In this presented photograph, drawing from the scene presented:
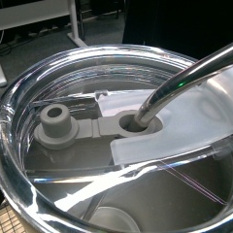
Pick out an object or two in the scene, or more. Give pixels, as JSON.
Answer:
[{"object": "metal straw", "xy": [227, 50]}, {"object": "clear lid", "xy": [43, 87]}]

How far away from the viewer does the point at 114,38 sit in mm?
2055

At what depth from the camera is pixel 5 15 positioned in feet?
5.13

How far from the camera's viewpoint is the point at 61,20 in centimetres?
211.5

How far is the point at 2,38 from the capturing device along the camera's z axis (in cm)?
182.9

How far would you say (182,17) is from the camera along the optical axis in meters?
0.81

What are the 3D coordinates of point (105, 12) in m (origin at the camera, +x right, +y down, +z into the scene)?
(-0.128, -1.168, 2.349)

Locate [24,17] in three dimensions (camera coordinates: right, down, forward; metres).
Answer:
(-0.745, -0.800, 1.655)

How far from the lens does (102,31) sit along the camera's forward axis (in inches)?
84.79

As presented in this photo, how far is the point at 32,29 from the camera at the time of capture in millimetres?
2019

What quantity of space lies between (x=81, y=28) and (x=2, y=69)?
0.87 metres

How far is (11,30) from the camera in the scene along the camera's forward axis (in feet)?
6.21
